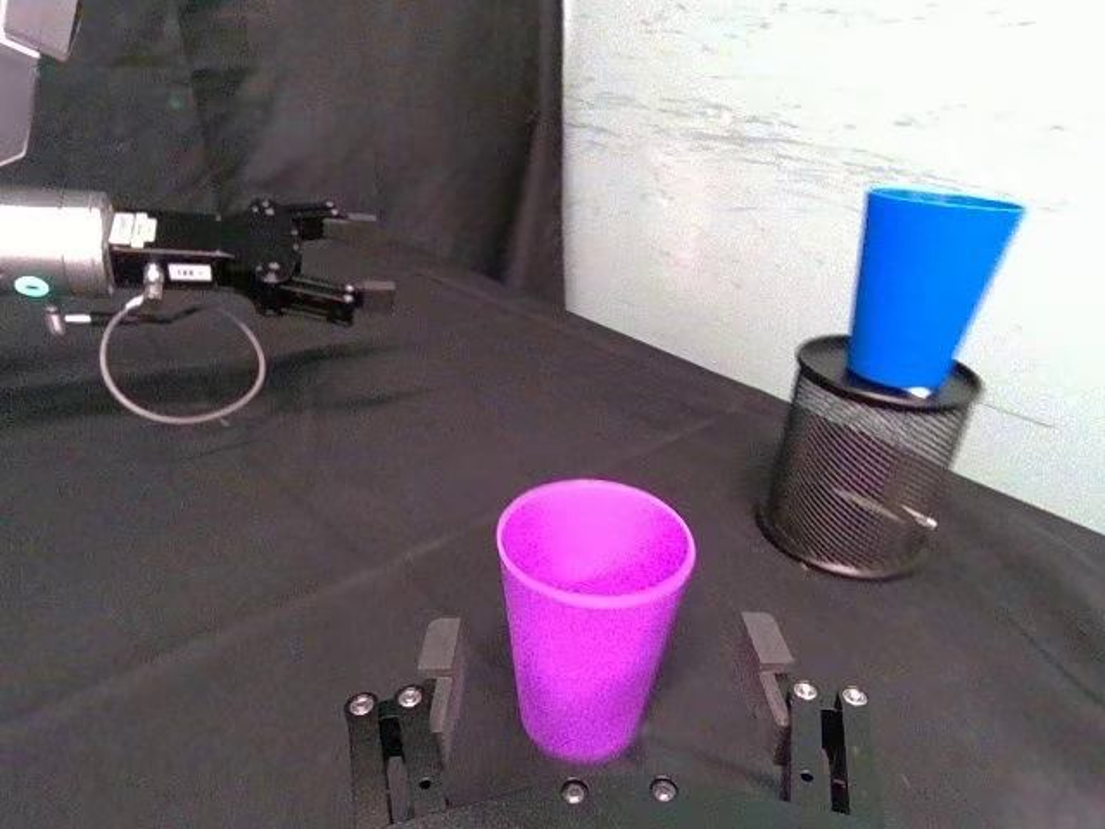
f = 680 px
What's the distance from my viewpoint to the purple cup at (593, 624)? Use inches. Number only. 7.5
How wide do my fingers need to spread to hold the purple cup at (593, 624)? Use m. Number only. 0.054
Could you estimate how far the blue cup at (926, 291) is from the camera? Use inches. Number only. 11.2
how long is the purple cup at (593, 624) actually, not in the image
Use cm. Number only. 9.3
